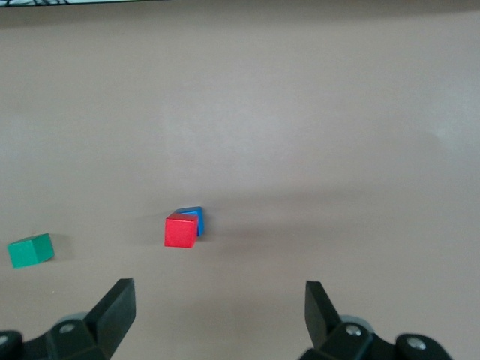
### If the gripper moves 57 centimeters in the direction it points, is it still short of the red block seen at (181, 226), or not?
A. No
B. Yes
A

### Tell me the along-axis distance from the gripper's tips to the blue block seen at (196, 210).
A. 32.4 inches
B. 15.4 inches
B

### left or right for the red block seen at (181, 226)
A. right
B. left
B

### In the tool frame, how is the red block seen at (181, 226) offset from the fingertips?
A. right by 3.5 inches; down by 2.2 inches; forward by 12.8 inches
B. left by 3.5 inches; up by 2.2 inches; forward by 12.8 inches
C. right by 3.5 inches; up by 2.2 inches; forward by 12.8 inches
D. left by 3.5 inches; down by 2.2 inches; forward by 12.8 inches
D

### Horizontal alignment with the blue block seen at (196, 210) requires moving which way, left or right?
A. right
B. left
B

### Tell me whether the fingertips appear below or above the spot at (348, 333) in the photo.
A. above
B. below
A

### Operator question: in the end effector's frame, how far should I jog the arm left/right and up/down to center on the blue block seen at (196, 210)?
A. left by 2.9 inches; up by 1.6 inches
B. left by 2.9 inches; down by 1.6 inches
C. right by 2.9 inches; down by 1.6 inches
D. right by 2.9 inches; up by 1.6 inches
B

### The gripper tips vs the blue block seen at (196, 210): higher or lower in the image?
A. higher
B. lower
B

